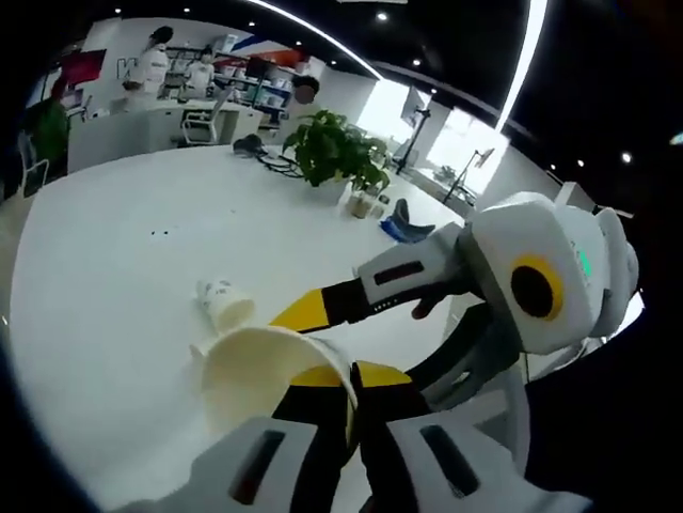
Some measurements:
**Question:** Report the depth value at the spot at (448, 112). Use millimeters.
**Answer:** The camera is 4377 millimeters from the spot at (448, 112).

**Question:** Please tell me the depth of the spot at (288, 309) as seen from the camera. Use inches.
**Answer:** Roughly 4.8 inches from the viewpoint.

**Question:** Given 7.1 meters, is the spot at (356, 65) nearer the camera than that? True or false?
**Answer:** true

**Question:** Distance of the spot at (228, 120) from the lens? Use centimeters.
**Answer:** Maybe 231.7 centimeters.

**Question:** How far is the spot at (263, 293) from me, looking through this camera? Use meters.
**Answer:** It's 0.387 meters away.

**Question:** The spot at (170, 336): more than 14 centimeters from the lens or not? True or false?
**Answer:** true

